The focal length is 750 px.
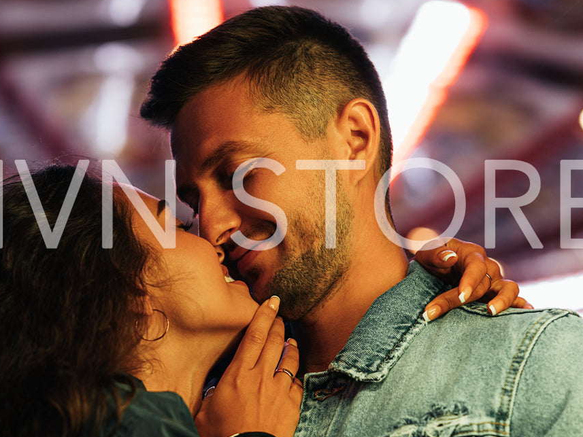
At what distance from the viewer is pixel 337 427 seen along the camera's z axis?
1.55 metres

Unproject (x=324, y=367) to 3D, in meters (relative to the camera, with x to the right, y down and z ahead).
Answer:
(0.08, 0.37, 1.84)

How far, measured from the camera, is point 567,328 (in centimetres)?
142

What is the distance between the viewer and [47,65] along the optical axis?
5521 mm

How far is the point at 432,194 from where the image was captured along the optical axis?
8103 millimetres

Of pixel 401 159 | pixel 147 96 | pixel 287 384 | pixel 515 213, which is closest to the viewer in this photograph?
pixel 287 384

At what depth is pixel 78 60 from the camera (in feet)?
18.0

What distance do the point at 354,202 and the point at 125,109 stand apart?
4674 millimetres

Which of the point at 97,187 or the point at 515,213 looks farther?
the point at 515,213

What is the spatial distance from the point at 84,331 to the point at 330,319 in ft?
2.04

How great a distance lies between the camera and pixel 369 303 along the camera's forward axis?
5.97 feet

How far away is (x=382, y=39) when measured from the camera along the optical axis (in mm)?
5326

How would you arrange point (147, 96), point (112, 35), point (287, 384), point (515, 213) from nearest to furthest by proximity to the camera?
point (287, 384) < point (147, 96) < point (112, 35) < point (515, 213)

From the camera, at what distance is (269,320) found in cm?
179

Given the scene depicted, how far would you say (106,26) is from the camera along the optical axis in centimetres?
515

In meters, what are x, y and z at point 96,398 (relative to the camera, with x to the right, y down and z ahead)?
(-0.36, 0.33, 1.34)

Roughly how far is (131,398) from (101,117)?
17.3 feet

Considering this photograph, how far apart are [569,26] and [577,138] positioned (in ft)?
5.88

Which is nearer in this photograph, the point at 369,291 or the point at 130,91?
the point at 369,291

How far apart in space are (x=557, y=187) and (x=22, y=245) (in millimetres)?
7268

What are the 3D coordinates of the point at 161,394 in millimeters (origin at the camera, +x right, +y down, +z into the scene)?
(-248, 336, 1411)

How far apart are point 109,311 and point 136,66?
172 inches

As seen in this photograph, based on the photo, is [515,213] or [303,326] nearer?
[303,326]
